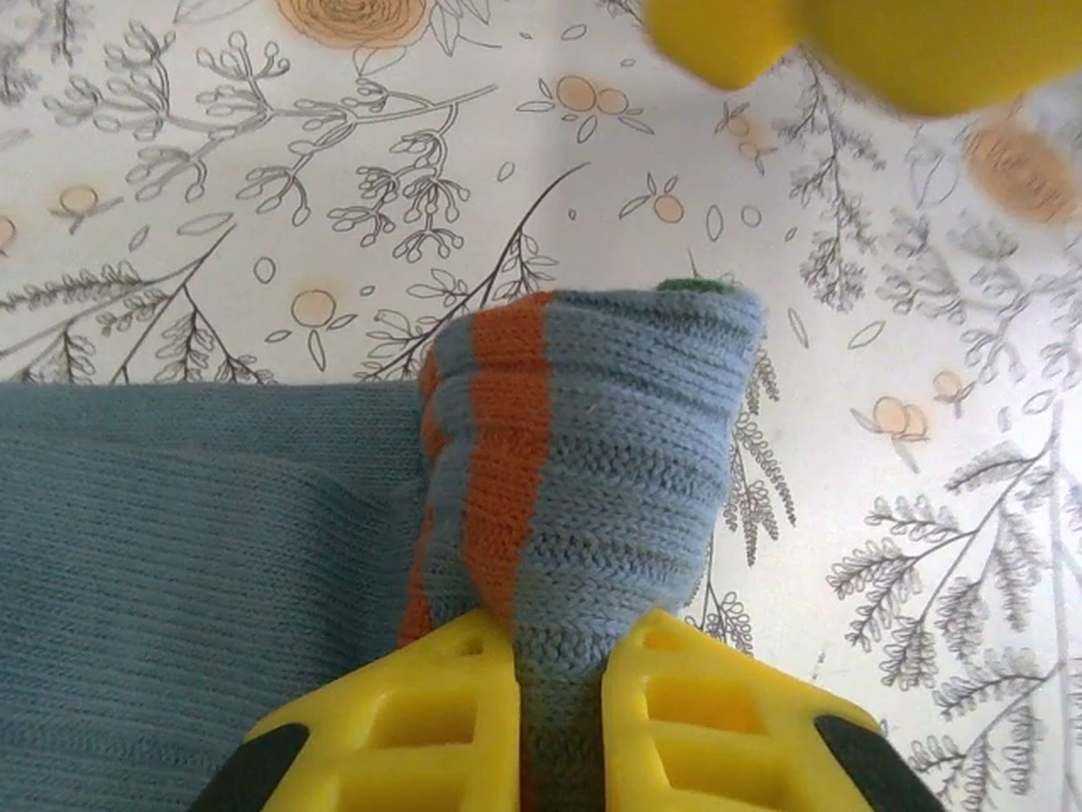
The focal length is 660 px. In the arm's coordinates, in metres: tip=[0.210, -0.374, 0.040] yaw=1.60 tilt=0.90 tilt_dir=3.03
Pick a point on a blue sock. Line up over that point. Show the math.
Blue sock: at (592, 457)
Where the gripper would land: (559, 648)
Error right in the picture ≈ 0.000 m
Error up in the picture ≈ 0.019 m
Picture right, in the arm's axes = (cos(yaw), sin(yaw)) = (cos(1.60), sin(1.60)) = (-0.029, 1.000)
Picture up, in the arm's axes = (-sin(yaw), cos(yaw)) = (-1.000, -0.029)
Move = error right * picture right + error up * picture up = 0.000 * (-0.029, 1.000) + 0.019 * (-1.000, -0.029) = (-0.019, -0.001) m
Target = tip + move = (0.210, -0.374) + (-0.019, -0.001) = (0.191, -0.375) m
Length of the move = sqrt((-0.019)^2 + (-0.001)^2) = 0.019 m
Lined up before moving (within 0.02 m)? 0.019 < 0.02, so yes
